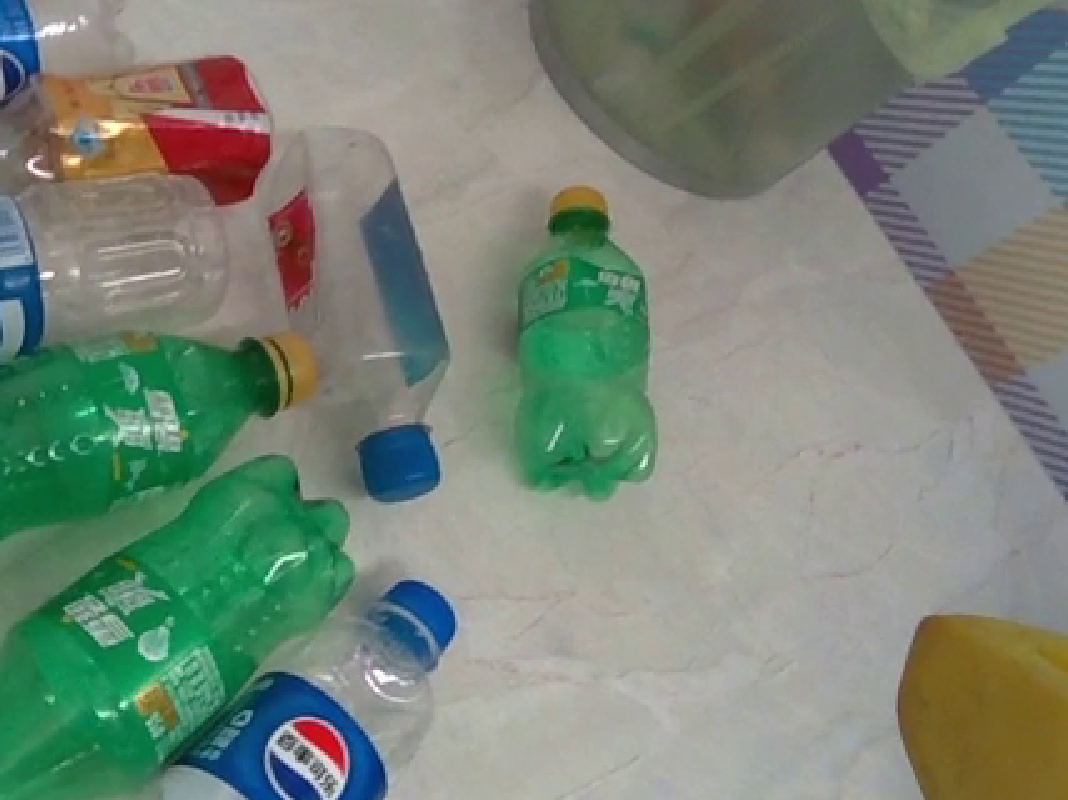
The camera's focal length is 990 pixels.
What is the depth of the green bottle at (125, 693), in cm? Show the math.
Physical size ≈ 5.7 cm
Opposite edges: (44, 606), (176, 749)
Apparent size = √((176 − 44)² + (749 − 606)²) = 195 px
Depth = focal length × physical size / apparent size = 990 × 5.7 / 195 = 28.9 cm
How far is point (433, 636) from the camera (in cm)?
35.3
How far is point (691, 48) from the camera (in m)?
0.545
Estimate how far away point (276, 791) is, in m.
0.280
